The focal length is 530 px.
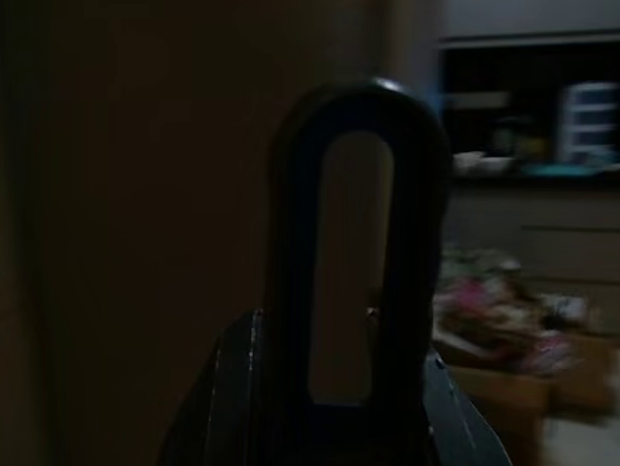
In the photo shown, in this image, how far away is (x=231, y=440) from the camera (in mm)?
66

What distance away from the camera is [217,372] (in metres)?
0.077

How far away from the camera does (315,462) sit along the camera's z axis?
6.9 centimetres

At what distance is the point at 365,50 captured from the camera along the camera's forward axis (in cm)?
55.4

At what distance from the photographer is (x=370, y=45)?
553mm

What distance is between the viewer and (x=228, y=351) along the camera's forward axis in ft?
0.262

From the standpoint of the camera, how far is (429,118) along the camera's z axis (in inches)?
2.74

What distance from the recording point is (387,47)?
55.1 centimetres

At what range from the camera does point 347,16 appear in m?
0.551
